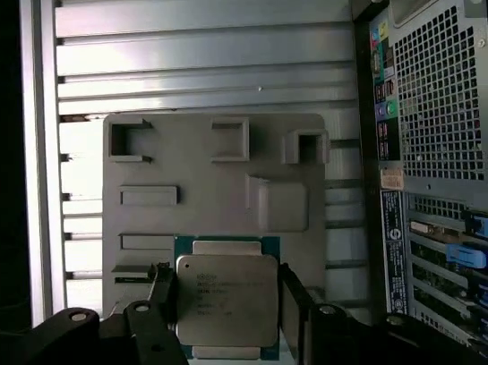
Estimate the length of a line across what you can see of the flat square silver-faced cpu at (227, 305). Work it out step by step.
True size ~ 3.8 cm
Edges: (227, 255), (227, 346)
Size in the image = 346 - 255 = 91 px
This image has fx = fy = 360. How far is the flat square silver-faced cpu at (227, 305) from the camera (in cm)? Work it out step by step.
Distance = focal length * true size / size in the image = 360 * 3.8 / 91 = 15.0 cm
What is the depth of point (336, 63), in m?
0.349
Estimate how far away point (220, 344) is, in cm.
14.7
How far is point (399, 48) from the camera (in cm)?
28.3
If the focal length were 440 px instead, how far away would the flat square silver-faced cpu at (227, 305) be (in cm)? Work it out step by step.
Distance = focal length * true size / size in the image = 440 * 3.8 / 91 = 18.4 cm
